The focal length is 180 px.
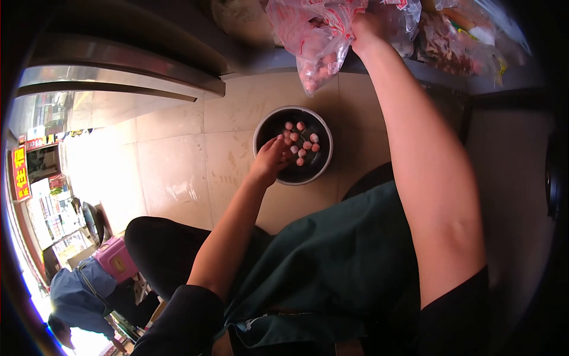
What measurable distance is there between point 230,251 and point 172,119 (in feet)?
2.127

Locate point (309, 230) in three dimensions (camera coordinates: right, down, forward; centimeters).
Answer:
(5.1, 10.2, 32.7)

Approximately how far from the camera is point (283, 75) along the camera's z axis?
0.527 m

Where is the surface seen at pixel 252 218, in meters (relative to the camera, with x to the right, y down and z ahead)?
(-0.061, 0.088, 0.361)

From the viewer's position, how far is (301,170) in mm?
595

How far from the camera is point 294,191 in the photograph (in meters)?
0.621

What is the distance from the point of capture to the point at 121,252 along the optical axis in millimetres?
637

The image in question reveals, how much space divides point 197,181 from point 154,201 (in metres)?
0.363

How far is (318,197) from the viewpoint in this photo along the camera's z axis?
605mm

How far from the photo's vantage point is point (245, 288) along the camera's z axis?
30.6cm

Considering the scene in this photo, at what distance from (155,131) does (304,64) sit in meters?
0.770

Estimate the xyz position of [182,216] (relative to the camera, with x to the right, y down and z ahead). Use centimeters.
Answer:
(-47.7, 20.1, 76.5)

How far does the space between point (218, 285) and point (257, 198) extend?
0.196 metres

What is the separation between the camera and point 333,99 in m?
0.522

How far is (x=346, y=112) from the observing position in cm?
52.1

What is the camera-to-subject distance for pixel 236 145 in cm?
63.6
